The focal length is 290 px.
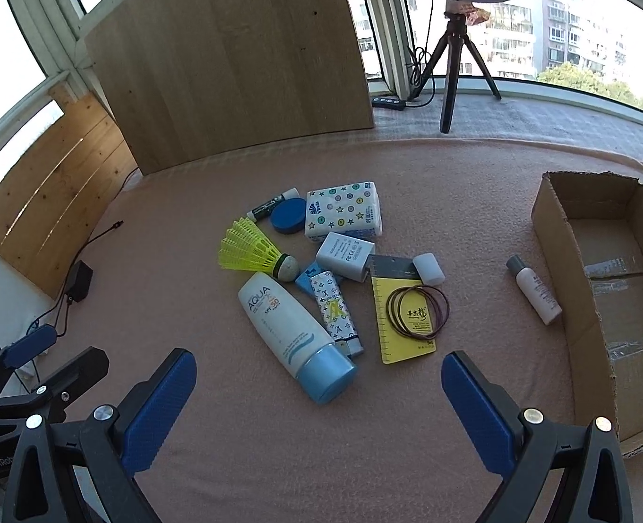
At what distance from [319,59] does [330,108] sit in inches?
3.33

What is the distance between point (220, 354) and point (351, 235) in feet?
0.58

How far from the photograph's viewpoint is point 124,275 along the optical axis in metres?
0.39

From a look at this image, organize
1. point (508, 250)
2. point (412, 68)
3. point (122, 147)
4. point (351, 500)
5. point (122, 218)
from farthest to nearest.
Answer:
1. point (122, 147)
2. point (122, 218)
3. point (412, 68)
4. point (508, 250)
5. point (351, 500)

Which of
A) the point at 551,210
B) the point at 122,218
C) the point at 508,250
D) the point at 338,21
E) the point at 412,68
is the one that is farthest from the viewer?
the point at 122,218

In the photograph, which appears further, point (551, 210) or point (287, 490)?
point (551, 210)

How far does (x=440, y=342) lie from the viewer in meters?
0.22

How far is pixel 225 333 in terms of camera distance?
0.28m

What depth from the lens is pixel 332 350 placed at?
0.711 ft

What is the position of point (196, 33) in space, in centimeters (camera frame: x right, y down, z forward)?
(-20.9, -38.8, 35.0)

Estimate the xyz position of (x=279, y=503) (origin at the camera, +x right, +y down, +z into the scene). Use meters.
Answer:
(-0.033, 0.194, 0.174)

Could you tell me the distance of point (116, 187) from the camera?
1.964 ft

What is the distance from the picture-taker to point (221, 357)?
26.8 centimetres

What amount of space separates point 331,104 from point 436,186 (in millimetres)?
222

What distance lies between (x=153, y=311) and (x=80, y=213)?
42.4 cm

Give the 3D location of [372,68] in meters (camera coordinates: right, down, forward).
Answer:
(0.102, -0.386, 0.488)

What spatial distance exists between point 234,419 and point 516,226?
1.117 feet

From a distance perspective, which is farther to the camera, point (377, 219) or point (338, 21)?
point (338, 21)

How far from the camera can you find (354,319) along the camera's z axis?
0.26m

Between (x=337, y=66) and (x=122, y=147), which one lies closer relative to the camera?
(x=337, y=66)

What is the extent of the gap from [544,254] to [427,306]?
0.460 ft

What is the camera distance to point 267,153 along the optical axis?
46.9 centimetres

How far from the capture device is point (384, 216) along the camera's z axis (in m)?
0.32
